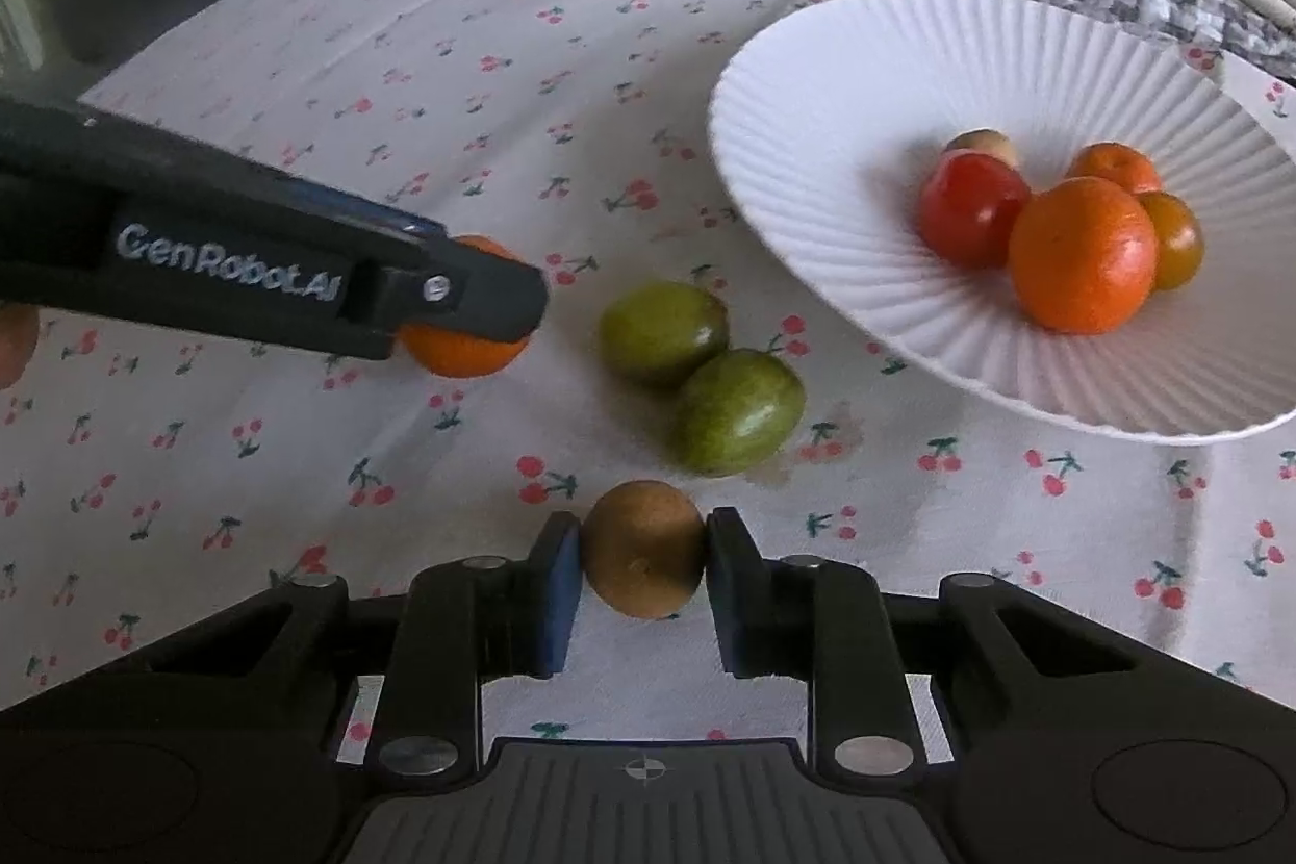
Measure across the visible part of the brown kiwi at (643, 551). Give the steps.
Real span: about 2.4 cm
Edges: (643, 480), (643, 618)
Span in pixels = 618 - 480 = 138 px
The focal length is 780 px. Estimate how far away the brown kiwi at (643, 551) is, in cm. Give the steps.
Distance = focal length * real span / span in pixels = 780 * 2.4 / 138 = 13.6 cm
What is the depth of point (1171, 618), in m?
0.148
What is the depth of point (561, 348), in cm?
22.1
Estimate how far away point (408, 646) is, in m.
0.074
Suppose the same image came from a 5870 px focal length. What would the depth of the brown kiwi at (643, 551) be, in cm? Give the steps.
Distance = focal length * real span / span in pixels = 5870 * 2.4 / 138 = 102.1 cm
